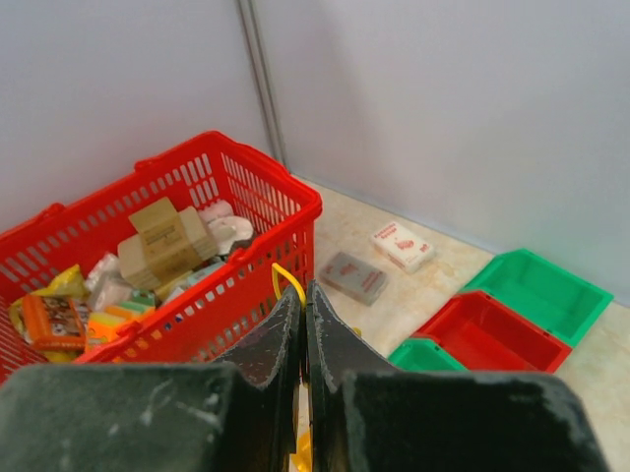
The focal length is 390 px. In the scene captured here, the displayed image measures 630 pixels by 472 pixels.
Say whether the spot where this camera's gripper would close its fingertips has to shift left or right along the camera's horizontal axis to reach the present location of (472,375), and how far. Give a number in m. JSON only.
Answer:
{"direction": "right", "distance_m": 0.018}

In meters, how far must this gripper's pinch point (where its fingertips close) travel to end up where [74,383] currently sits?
0.118

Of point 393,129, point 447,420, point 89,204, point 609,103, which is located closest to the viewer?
point 447,420

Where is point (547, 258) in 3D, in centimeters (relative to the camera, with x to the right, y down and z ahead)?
(41.5, 3.4, 68.2)

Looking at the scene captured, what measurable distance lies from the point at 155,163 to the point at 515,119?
0.584 m

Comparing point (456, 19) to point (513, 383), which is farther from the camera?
point (456, 19)

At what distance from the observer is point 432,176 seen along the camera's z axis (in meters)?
0.737

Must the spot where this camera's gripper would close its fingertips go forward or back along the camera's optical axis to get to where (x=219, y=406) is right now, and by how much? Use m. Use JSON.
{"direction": "back", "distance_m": 0.118}

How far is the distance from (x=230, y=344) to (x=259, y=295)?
0.098 m

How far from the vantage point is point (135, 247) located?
652 millimetres

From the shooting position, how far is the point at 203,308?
49.4 centimetres

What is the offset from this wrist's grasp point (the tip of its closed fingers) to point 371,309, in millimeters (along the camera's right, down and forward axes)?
(104, 104, 535)

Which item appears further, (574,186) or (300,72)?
(300,72)

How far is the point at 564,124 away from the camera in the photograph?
0.534 m

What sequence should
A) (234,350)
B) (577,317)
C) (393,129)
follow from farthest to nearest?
(393,129), (577,317), (234,350)

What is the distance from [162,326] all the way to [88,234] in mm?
290

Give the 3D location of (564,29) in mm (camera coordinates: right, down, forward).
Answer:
(308, -259, 470)

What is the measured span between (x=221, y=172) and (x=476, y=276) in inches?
19.81

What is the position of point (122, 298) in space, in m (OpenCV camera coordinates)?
(-0.313, 0.096, 0.624)

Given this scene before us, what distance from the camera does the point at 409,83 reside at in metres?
0.648

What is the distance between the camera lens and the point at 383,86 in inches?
26.95

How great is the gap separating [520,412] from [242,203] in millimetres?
736

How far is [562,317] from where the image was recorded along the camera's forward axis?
2.010 ft

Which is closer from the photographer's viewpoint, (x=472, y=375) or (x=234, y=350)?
(x=472, y=375)

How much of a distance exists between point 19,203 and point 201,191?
0.940 ft

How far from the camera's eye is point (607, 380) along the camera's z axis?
21.66 inches

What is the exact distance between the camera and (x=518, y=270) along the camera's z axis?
659mm
